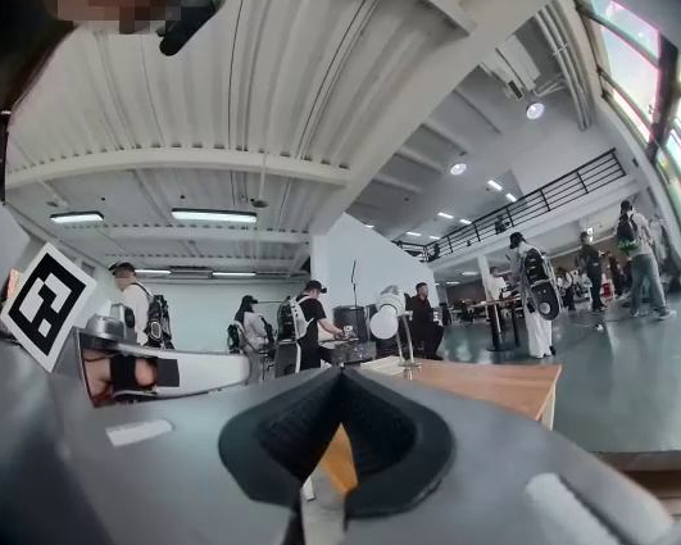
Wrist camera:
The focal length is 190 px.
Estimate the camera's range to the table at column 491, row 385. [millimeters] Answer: About 635 millimeters.
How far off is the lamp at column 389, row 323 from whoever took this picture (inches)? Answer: About 13.3 inches.
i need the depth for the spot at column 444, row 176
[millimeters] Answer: About 6533 millimeters.
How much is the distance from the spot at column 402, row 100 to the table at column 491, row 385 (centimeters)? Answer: About 210.1 centimeters.
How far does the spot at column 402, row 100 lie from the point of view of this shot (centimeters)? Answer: About 130.7 centimeters.
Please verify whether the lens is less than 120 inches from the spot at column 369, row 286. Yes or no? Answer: No.
